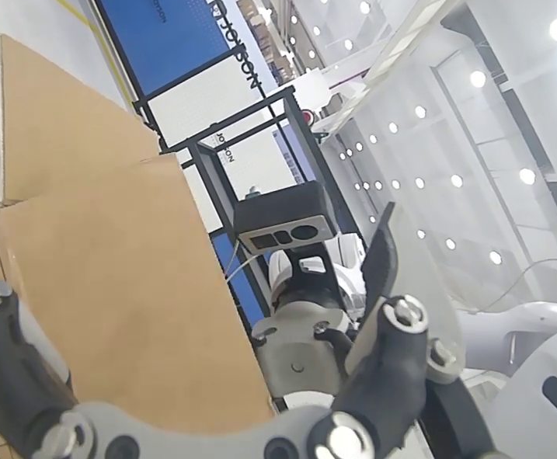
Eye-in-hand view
3D dist the surface at <271, 8> to the surface at <450, 107>:
2.9 metres
dist the surface at <75, 56> to the surface at <478, 190>:
5.1 metres
sensor-to-surface at <75, 56> distance:
2.4 metres
lens-to-surface at <533, 227> distance:
5.0 metres
depth of the surface at <450, 107>:
5.1 metres
the surface at <478, 190> depth value:
5.4 metres
distance camera to the surface at <271, 8>:
5.4 metres
viewer distance to the surface at <527, 252>:
5.2 metres
